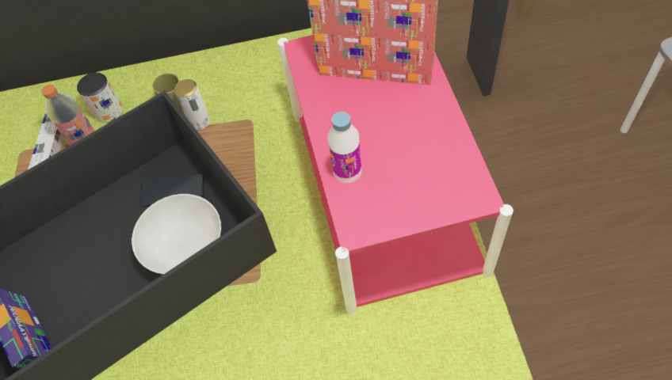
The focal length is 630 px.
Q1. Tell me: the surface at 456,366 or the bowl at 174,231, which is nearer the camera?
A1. The surface at 456,366.

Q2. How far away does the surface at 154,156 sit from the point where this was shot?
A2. Approx. 1.51 m.

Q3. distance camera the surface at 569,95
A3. Approx. 2.56 m.

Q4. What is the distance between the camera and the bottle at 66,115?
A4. Approx. 1.43 m.

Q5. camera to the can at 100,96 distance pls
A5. Approx. 1.51 m.

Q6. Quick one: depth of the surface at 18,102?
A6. Approx. 1.65 m.

